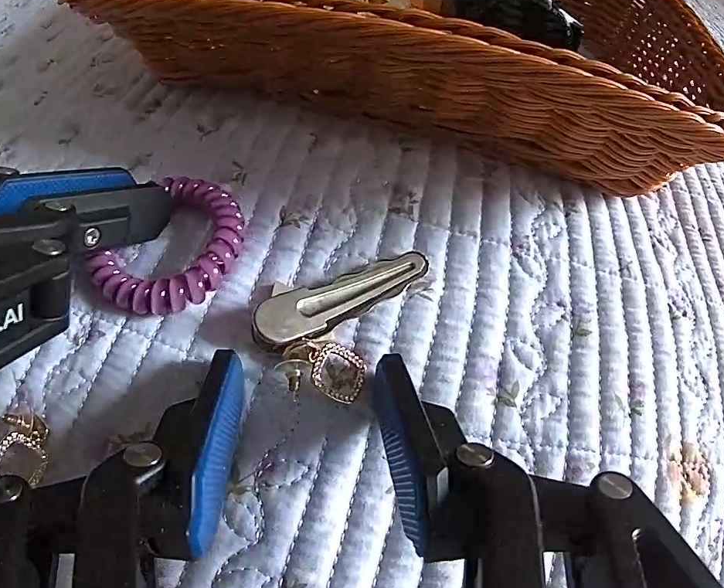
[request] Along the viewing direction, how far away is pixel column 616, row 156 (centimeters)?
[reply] 14.8 cm
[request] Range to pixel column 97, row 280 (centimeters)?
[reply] 12.9 cm
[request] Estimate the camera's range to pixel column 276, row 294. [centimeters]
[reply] 13.7 cm
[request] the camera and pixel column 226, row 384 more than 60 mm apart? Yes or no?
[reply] yes
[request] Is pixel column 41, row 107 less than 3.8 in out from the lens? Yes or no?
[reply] no
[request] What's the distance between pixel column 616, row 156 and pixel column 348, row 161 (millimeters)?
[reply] 100 mm
